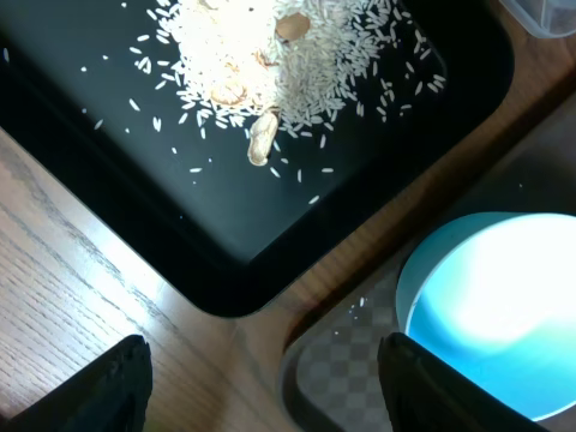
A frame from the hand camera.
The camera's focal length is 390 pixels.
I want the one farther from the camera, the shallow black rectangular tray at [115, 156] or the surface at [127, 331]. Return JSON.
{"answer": "surface at [127, 331]"}
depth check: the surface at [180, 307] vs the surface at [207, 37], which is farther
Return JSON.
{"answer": "surface at [180, 307]"}
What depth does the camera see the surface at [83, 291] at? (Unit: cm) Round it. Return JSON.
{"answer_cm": 23}
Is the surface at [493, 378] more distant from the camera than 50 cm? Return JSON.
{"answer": false}
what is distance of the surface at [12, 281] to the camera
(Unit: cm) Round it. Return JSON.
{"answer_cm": 22}
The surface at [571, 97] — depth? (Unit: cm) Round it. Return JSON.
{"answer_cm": 22}
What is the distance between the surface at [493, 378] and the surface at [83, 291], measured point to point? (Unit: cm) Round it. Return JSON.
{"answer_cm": 26}
